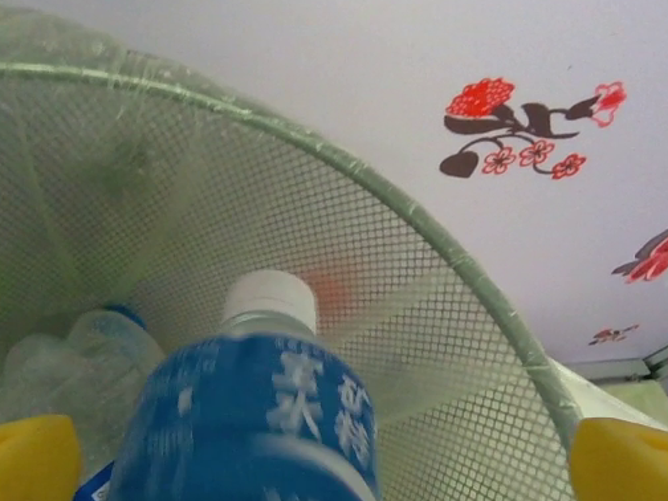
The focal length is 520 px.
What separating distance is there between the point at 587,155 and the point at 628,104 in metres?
0.037

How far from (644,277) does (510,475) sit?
39.9 centimetres

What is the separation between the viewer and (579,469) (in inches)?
3.70

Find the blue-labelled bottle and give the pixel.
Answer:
(257,448)

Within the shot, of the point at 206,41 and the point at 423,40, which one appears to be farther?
the point at 423,40

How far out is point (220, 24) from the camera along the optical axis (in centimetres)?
18.8

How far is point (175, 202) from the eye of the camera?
0.726ft

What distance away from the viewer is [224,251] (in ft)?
0.770

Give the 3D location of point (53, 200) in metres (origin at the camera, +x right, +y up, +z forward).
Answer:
(-0.111, 0.020, 0.202)

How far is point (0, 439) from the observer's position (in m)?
0.077

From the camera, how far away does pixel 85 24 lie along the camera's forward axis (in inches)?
6.87

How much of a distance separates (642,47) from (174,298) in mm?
259

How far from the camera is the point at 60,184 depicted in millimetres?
197

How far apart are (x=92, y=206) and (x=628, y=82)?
0.270 meters

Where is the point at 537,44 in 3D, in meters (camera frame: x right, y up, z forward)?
(0.092, 0.093, 0.236)

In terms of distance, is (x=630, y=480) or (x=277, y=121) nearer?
(x=630, y=480)

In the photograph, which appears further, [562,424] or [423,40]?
[423,40]

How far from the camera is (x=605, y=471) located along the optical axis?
86 mm
